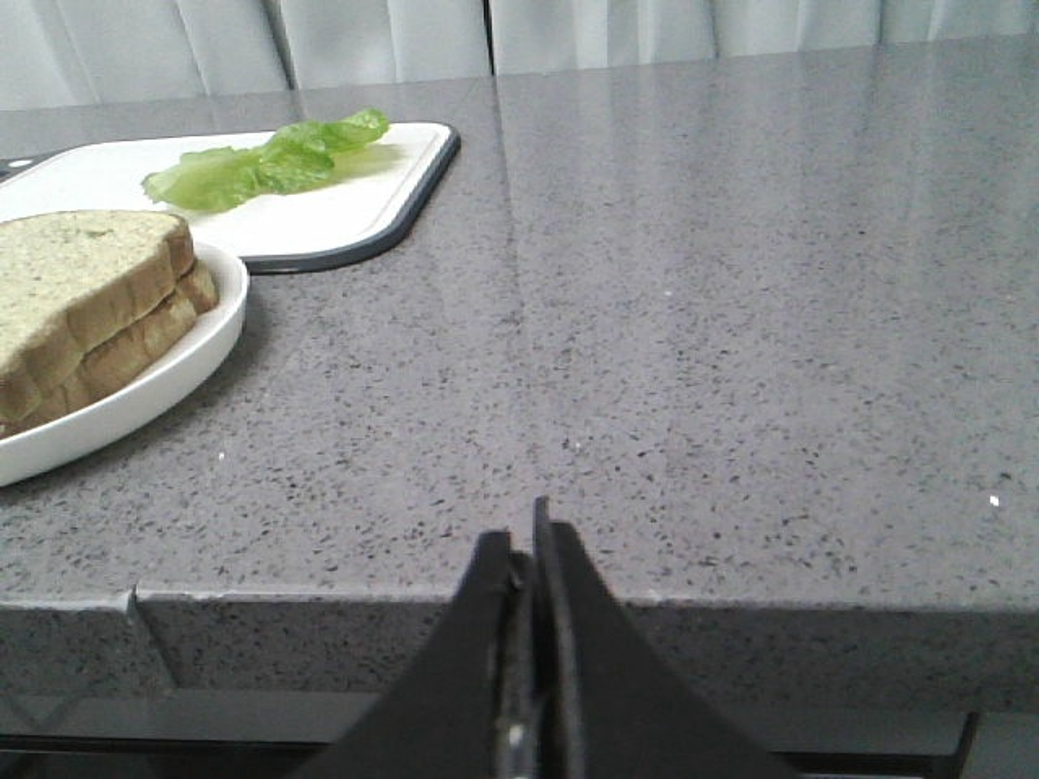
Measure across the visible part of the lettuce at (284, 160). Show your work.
True size ≈ 14.4 cm
Edges: (148, 195), (381, 137)
Size in the image = √((381 - 148)² + (195 - 137)²) = 240 px
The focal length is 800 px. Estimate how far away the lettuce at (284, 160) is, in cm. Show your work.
Depth = focal length · true size / size in the image = 800 · 14.4 / 240 = 48.0 cm
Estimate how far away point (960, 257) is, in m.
0.332
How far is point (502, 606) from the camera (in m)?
0.090
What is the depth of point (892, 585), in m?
0.190
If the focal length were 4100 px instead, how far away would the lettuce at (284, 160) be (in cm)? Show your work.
Depth = focal length · true size / size in the image = 4100 · 14.4 / 240 = 246.0 cm
